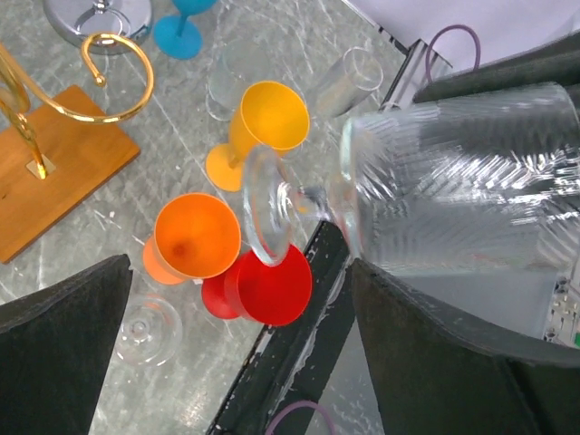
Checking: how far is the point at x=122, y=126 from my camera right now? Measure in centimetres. about 52.0 centimetres
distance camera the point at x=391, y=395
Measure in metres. about 0.109 metres
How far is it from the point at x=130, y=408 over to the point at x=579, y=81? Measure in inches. about 19.8 inches
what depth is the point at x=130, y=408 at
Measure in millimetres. about 449 millimetres
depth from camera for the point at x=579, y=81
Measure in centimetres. about 14.6 centimetres
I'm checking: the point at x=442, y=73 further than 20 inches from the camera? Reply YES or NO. YES
